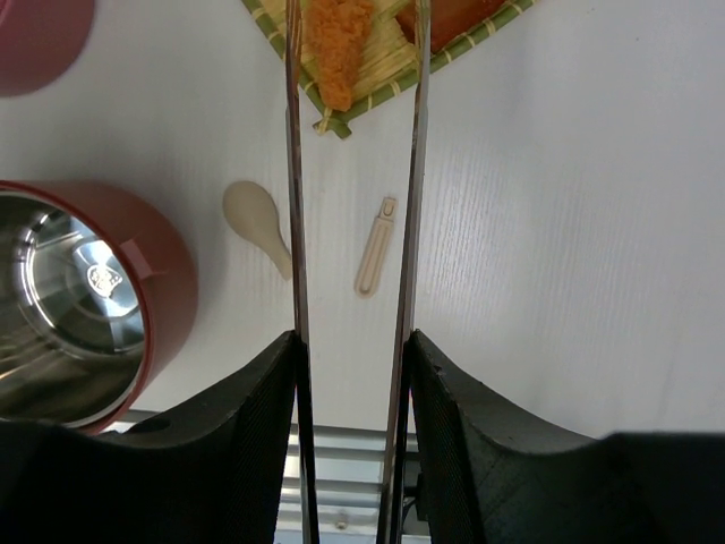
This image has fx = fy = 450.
**Question:** which is deeper the lunch box at (168,298) or the illegible stamp at (102,277)
**Answer:** The illegible stamp.

**Question:** What depth does the camera see the spot at (600,197) at? No need to be exact.
**Answer:** 31 cm.

**Question:** how far away is the spot at (288,375) from the camera in this shot
No need to be exact.
**Answer:** 12 cm.

**Question:** please estimate depth for the spot at (436,88)
No need to be exact.
**Answer:** 29 cm.

**Question:** Find the distance between the spot at (283,324) and the camera. No need to be exact.
**Answer:** 33 cm.

